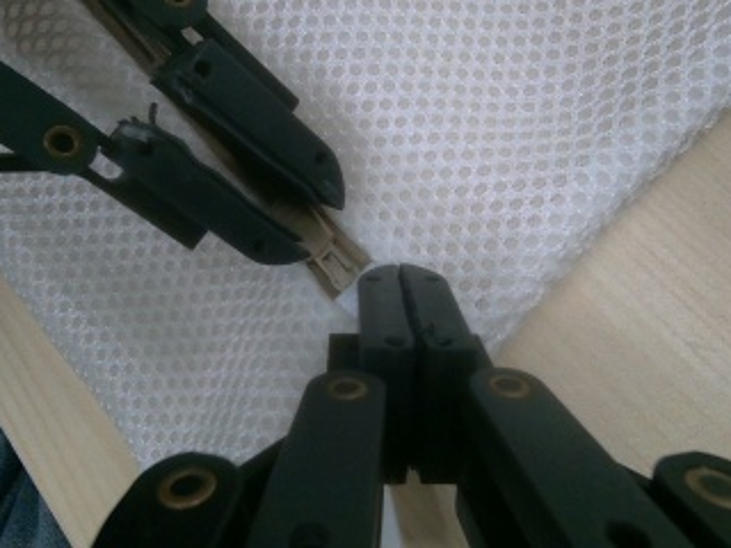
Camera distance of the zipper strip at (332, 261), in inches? Depth: 4.6 inches.
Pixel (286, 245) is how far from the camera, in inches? It's roughly 3.9 inches from the lens.
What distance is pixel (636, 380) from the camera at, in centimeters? Somewhere near 10.4 centimeters.
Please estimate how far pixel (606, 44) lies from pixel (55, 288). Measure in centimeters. It comes to 14.6 centimeters.
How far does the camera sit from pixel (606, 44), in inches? 4.3 inches or so.
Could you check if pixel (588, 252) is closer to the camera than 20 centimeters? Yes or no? Yes
